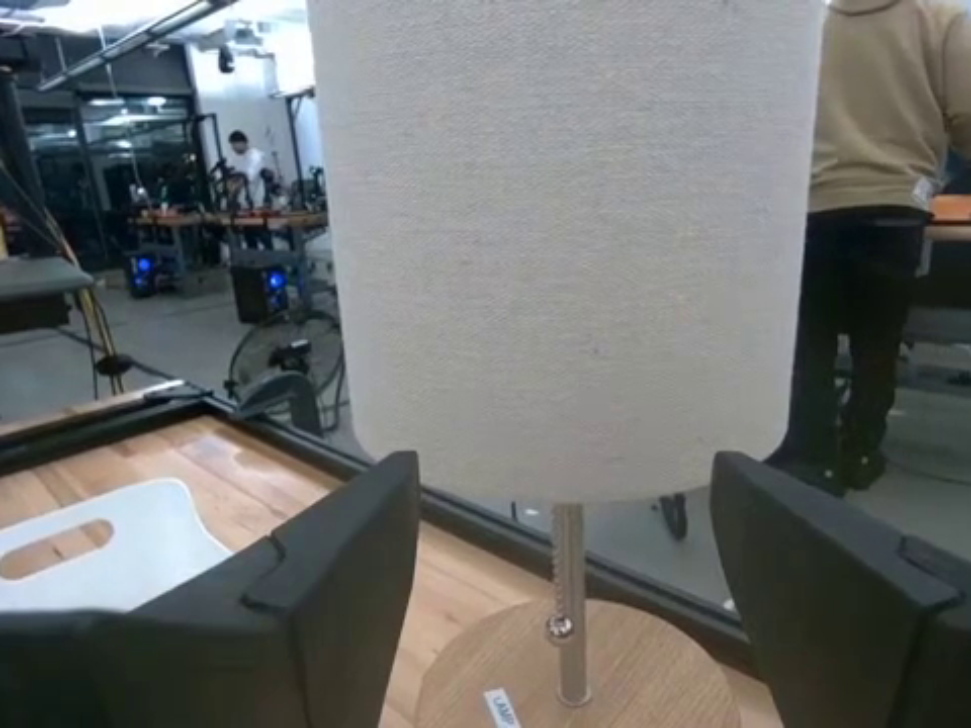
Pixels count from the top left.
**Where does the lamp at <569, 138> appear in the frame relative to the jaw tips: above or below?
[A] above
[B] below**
[A] above

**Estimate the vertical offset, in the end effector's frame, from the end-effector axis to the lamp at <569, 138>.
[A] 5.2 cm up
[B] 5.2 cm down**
[A] 5.2 cm up

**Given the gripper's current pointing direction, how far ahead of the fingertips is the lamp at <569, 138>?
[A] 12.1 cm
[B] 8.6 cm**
[B] 8.6 cm

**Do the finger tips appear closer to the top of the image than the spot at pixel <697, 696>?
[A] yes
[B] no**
[A] yes

